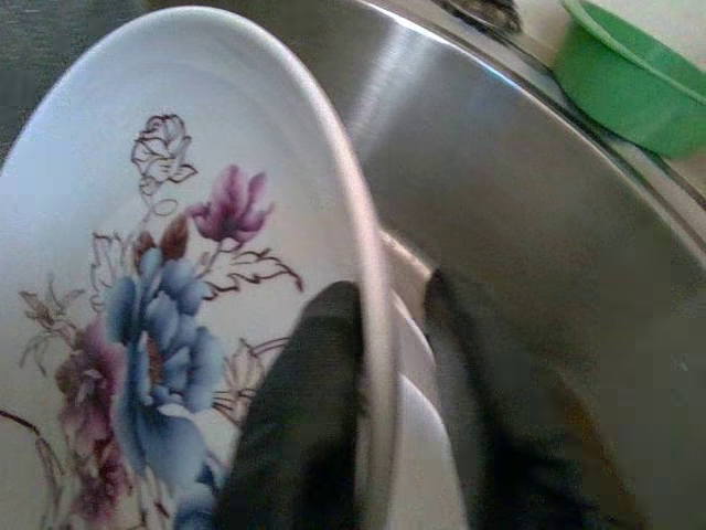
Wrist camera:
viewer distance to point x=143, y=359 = 0.139 meters
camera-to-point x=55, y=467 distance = 0.146 meters
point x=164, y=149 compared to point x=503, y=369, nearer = point x=503, y=369
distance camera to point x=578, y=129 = 0.282 meters
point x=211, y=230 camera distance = 0.134 meters
